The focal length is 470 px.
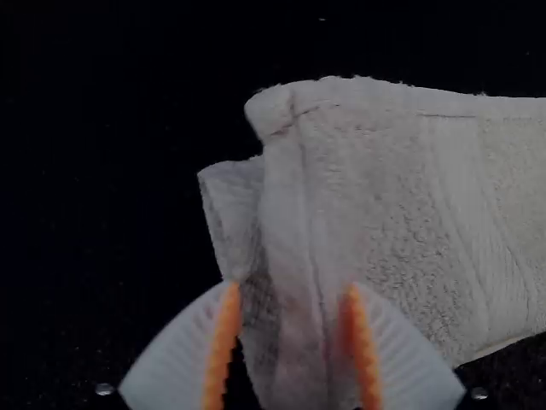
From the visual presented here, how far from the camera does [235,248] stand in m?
0.130

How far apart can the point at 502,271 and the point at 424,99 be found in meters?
0.066

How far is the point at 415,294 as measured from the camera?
0.142 meters

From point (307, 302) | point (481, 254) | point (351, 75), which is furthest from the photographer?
point (351, 75)

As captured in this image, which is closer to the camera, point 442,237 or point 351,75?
point 442,237

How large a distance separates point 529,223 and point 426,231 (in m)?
0.048

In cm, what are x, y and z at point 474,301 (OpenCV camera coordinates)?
(5.9, 2.9, 14.4)

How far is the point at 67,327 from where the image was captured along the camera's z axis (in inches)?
5.33

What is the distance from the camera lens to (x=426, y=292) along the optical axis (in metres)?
0.142

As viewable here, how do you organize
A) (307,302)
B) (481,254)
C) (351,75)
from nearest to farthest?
1. (307,302)
2. (481,254)
3. (351,75)

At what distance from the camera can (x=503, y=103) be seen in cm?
16.2

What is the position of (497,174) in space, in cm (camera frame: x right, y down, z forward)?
(7.3, -1.4, 15.6)

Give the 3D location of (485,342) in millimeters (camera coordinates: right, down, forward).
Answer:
(65, 44, 144)

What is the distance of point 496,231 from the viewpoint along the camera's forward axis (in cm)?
15.1

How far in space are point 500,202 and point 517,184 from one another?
12mm

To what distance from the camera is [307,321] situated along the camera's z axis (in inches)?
4.95

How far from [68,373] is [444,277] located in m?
0.128

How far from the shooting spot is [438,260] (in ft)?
0.472

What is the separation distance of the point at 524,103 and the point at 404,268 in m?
0.090

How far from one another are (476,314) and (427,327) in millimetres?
18

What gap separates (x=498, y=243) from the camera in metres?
0.151

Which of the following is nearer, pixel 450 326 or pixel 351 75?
pixel 450 326
